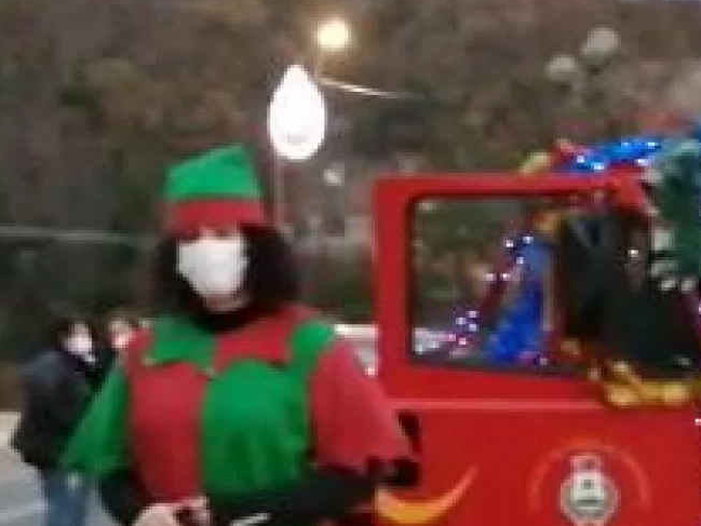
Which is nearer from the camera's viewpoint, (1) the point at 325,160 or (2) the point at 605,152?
(2) the point at 605,152

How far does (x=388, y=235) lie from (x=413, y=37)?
1642 inches

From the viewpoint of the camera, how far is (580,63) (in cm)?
3507

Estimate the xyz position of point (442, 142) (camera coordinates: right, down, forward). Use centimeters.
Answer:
(177, -233, 4486)

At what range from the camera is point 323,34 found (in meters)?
32.9

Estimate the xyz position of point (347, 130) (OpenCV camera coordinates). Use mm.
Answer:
(-57, -2799, 49436)

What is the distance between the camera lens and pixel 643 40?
49.9 meters

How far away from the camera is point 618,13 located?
51369mm

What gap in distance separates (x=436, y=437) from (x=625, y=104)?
31.3 metres

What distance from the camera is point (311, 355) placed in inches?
181

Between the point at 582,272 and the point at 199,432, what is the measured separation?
118 inches

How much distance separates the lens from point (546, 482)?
6851 millimetres

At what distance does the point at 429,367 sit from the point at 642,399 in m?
2.28

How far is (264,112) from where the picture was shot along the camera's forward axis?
48435mm

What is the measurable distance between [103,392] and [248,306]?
1.15ft

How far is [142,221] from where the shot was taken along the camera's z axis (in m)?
49.2

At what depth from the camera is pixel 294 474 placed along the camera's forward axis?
4.52 meters

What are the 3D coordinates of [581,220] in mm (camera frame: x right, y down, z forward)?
(744, -137, 7482)

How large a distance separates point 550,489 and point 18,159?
145ft
